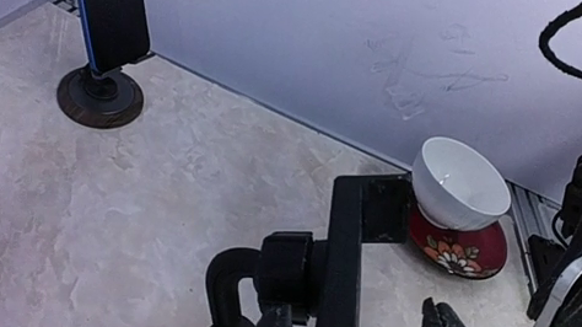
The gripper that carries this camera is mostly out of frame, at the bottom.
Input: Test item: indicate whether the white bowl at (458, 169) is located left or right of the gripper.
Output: right
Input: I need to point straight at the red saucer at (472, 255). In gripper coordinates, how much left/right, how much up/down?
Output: right 13.6 cm, down 26.5 cm
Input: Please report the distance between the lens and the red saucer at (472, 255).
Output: about 46.0 cm
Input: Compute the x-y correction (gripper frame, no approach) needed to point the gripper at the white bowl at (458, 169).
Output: right 12.7 cm, down 19.9 cm
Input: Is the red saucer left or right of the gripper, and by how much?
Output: right 13.6 cm
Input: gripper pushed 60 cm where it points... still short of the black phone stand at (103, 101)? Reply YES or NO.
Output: NO
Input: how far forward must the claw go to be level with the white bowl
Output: about 35.6 cm
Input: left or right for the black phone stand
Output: left
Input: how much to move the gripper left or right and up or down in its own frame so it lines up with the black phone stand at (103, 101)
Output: left 24.6 cm, down 7.6 cm
